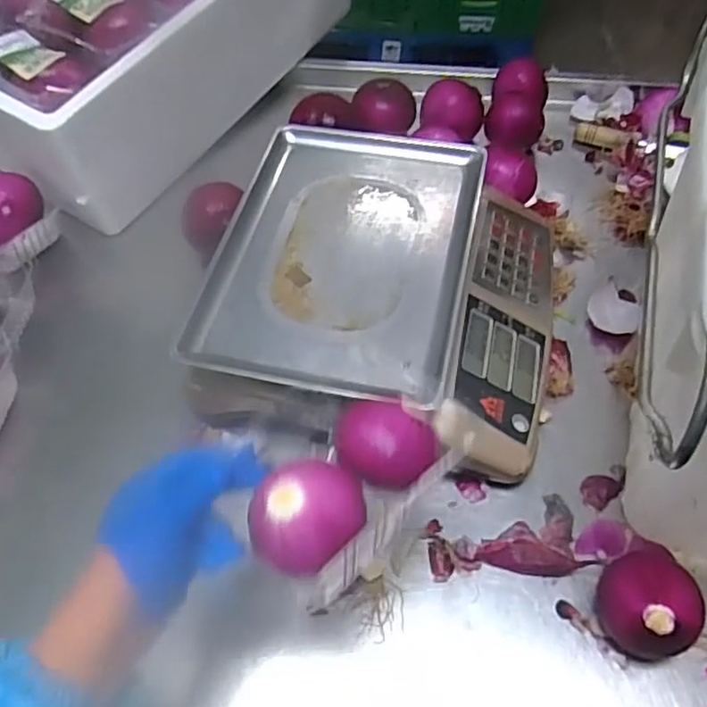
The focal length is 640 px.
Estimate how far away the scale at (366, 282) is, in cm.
67.9
